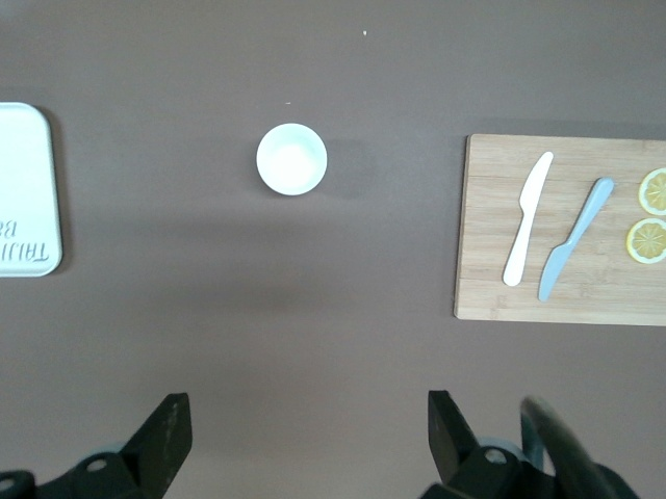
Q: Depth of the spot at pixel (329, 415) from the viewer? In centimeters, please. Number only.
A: 56.1
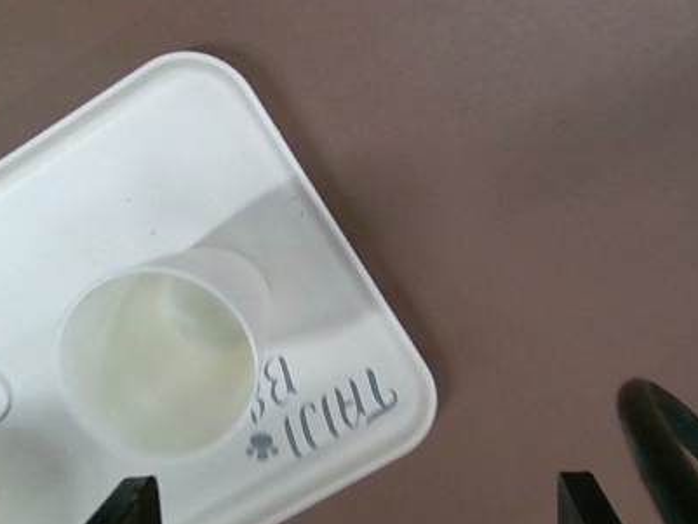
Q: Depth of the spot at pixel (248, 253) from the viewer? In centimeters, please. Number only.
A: 32.6
